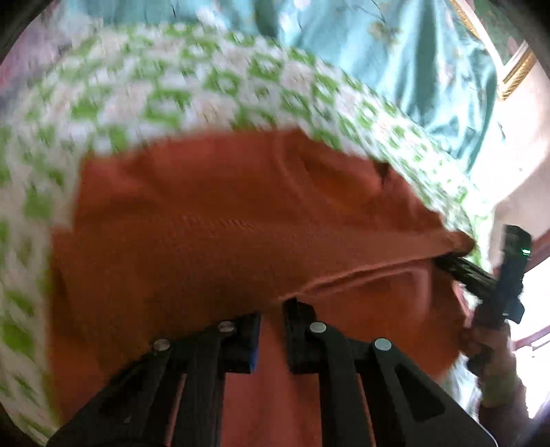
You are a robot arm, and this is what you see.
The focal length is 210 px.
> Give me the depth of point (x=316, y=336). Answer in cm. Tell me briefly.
It's 7.0 cm away.
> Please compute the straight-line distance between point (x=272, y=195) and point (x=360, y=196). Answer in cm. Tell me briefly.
Approximately 11.0 cm.
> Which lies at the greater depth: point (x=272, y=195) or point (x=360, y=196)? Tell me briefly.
The farther one is point (x=360, y=196).
